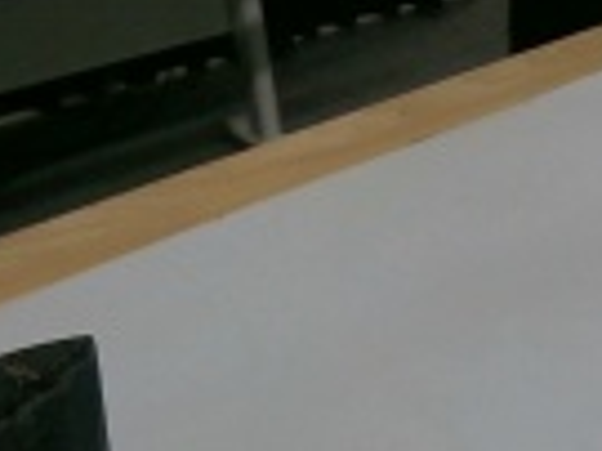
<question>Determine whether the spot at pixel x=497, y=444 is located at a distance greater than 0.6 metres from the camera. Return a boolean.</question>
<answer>false</answer>
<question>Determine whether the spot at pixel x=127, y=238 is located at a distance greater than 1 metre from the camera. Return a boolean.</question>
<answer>false</answer>
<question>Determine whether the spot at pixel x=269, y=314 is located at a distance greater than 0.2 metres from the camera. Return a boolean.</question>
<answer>true</answer>
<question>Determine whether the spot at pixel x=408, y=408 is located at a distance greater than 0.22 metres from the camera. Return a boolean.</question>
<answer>true</answer>
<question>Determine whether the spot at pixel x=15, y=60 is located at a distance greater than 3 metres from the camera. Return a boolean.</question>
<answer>false</answer>
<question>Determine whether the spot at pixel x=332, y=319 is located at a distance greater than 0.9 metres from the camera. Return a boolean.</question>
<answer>false</answer>
